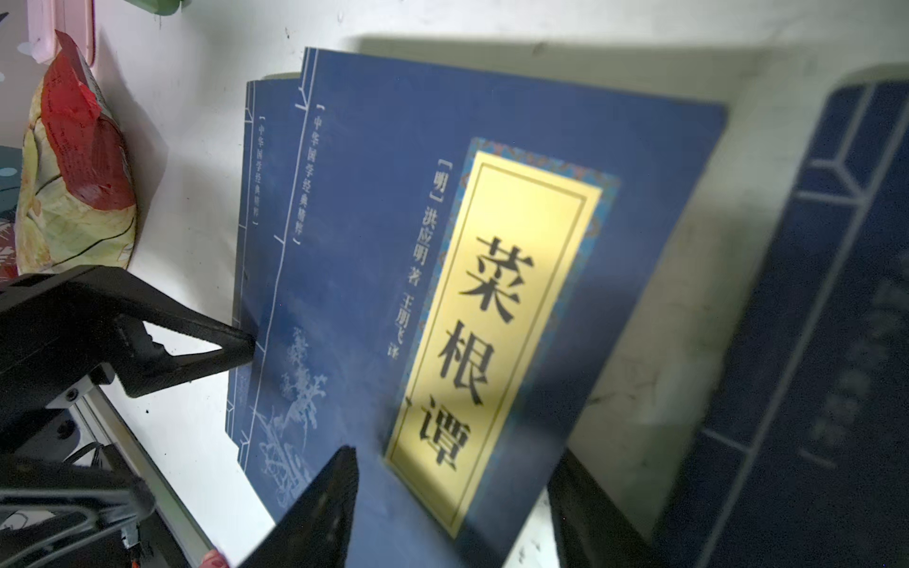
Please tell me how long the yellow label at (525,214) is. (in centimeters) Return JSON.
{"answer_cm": 9.3}

